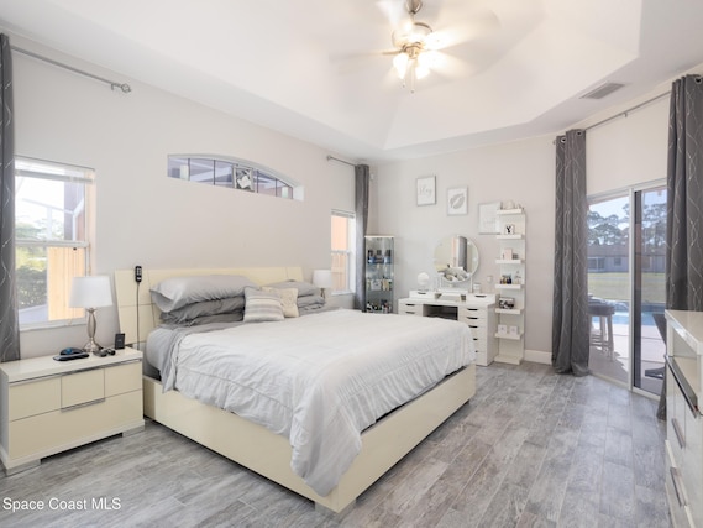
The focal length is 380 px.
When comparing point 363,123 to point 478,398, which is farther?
point 363,123

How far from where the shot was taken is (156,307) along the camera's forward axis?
3.36 metres

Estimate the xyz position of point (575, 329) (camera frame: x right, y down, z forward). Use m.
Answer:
(2.52, 0.74, 4.30)

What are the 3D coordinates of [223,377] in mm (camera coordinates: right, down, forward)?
(-791, 698, 2319)

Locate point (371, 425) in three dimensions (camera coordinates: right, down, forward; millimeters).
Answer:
(109, 910, 2130)

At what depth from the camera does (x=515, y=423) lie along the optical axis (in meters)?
3.01

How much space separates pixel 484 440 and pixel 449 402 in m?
0.36

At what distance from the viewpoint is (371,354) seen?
89.3 inches

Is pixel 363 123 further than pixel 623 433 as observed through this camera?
Yes

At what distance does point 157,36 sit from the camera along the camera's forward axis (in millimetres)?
2794

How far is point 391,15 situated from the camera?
125 inches

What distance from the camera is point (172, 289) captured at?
3141mm

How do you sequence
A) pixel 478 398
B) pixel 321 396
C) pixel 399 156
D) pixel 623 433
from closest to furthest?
pixel 321 396
pixel 623 433
pixel 478 398
pixel 399 156

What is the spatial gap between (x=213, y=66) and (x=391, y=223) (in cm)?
354

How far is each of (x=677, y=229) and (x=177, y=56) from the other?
164 inches

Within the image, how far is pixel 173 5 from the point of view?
269 centimetres

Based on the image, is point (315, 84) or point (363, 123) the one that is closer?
point (315, 84)

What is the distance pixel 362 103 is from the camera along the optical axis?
174 inches

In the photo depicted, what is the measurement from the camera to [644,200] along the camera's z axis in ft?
12.2

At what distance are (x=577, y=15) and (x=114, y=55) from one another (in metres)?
3.58

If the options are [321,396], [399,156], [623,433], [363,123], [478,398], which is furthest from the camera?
[399,156]

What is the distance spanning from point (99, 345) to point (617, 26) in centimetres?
452

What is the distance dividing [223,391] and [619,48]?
3.87 meters
